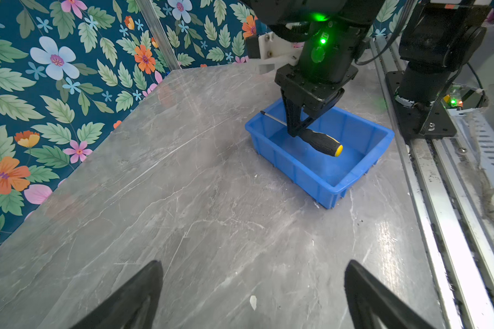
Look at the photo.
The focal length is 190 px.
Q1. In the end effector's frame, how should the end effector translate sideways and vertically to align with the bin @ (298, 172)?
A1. Right: 6.5 cm, down: 4.8 cm.

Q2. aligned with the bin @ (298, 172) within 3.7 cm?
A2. No.

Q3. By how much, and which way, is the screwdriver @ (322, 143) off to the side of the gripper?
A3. Right: 9.4 cm.

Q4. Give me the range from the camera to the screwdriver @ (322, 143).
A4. 25.7 cm.

